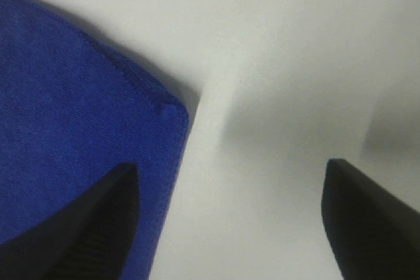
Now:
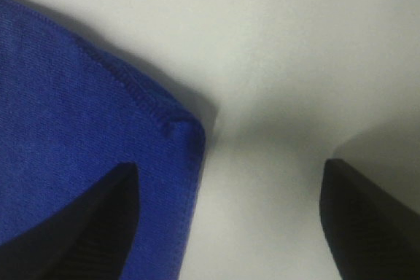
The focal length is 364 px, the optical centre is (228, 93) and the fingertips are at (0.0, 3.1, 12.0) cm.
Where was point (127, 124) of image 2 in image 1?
[121, 108]
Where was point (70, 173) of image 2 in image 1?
[64, 151]
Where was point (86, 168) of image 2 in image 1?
[80, 147]
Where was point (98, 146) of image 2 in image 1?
[93, 128]
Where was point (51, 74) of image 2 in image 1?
[55, 63]
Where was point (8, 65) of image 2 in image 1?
[14, 54]
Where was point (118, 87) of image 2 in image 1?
[117, 76]
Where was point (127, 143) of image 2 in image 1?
[120, 125]
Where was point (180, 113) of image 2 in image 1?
[169, 97]
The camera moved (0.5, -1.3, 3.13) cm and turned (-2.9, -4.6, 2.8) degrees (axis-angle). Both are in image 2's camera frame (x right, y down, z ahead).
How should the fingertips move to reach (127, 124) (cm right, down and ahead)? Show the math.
Match in image 1: (121, 108)
Lens distortion: small
Corrected for the turn = (121, 108) rotated by (2.9, 4.6, -2.8) degrees = (153, 94)
Shift in y = 94 - 124 = -30 px
Pixels from centre = 94 - 93 = 1 px
Depth = (focal length * move down - pixels from centre * move ahead) / shift = (364 * (-1.3) - 1 * 3.13) / (-30) = (-473.2 - 3.13) / (-30) = -476.33 / (-30) = 15.9 cm
Right of the camera = (x - centre x) * depth / focal length = (127 - 228) * 15.9 / 364 = -4.4 cm
Down from the camera = (y - centre y) * depth / focal length = (124 - 93) * 15.9 / 364 = 1.4 cm
From the fingertips = (right, down, depth) - fingertips = (-4.4, 1.4, 15.9) - (0.0, 3.1, 12.0) = (-4.4, -1.7, 3.9) cm
Between the fingers? no
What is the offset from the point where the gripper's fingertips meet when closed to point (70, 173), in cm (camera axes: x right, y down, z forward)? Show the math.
Match in image 1: (64, 151)
Lens distortion: small
Corrected for the turn = (64, 151) rotated by (2.9, 4.6, -2.8) degrees = (101, 138)
Shift in y = 138 - 173 = -35 px
Pixels from centre = 138 - 93 = 45 px
Depth = (focal length * move down - pixels from centre * move ahead) / shift = (364 * (-1.3) - 45 * 3.13) / (-35) = (-473.2 - 140.85) / (-35) = -614.05 / (-35) = 17.5 cm
Right of the camera = (x - centre x) * depth / focal length = (70 - 228) * 17.5 / 364 = -7.6 cm
Down from the camera = (y - centre y) * depth / focal length = (173 - 93) * 17.5 / 364 = 3.8 cm
From the fingertips = (right, down, depth) - fingertips = (-7.6, 3.8, 17.5) - (0.0, 3.1, 12.0) = (-7.6, 0.7, 5.5) cm
Between the fingers? no
